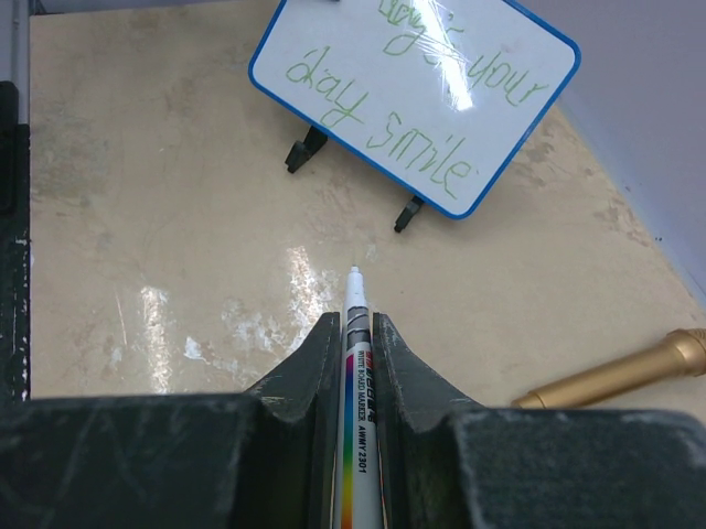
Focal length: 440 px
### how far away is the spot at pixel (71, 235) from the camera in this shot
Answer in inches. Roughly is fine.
It's about 18 in away.

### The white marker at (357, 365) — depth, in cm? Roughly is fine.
Looks like 13 cm.

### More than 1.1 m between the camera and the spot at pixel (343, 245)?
nope

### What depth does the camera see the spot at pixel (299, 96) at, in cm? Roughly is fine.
Looks like 49 cm.

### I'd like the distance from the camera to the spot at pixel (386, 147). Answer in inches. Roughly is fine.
19 in, roughly.

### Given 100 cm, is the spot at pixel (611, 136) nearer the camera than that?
yep

